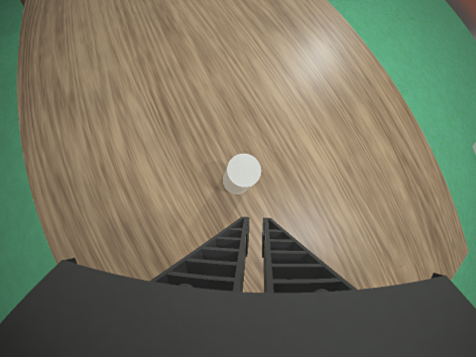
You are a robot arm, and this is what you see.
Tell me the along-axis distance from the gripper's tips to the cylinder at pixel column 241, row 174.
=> 0.077 m
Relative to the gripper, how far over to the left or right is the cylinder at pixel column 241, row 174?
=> 0.013 m to the left
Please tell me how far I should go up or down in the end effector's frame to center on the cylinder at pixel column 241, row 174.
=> 0.008 m up
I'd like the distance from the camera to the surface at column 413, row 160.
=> 0.310 m
